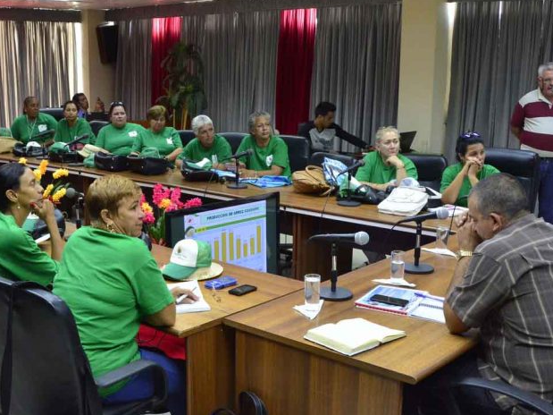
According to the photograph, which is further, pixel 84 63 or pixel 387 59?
pixel 84 63

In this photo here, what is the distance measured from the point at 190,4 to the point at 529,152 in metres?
6.58

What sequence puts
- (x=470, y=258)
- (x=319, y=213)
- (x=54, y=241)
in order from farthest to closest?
(x=319, y=213)
(x=54, y=241)
(x=470, y=258)

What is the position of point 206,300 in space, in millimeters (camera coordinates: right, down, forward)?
(-258, 345, 2534)

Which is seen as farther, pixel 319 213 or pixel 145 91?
pixel 145 91

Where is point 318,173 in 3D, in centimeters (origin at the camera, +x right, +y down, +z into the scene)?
(28, -23, 467)

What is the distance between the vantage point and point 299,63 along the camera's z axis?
953cm

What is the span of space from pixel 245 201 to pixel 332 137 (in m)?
4.22

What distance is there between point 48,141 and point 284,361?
5.77 m

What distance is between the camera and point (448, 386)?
2144 mm

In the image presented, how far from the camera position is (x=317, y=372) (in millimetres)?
2199

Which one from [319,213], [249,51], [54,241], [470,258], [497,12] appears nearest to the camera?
[470,258]

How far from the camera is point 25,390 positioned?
6.53 feet

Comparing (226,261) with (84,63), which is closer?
(226,261)

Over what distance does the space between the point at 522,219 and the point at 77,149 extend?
508 cm

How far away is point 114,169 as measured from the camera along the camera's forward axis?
568 centimetres

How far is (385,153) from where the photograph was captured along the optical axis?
469 cm

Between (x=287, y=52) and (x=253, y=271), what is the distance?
7.10 m

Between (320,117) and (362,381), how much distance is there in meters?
5.07

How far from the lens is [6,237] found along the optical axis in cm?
246

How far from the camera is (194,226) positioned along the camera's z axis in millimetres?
2788

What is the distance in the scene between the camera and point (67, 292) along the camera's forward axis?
2.12 m

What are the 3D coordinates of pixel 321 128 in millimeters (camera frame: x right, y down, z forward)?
(446, -801, 7038)
